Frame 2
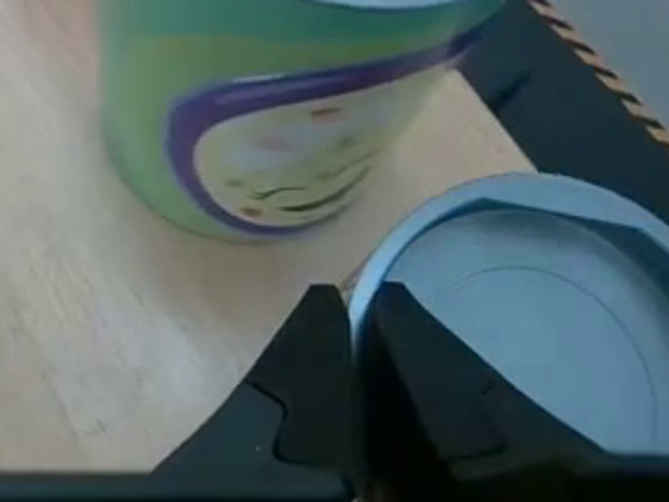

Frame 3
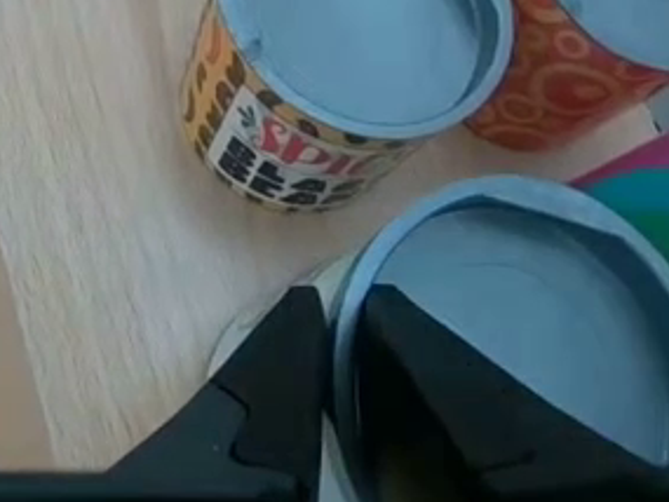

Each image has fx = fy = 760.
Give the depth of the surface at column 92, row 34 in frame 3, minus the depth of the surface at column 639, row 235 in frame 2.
7.3 cm
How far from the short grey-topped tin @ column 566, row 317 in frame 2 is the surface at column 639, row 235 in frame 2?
about 1.7 cm
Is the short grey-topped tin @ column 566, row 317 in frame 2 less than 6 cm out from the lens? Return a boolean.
false
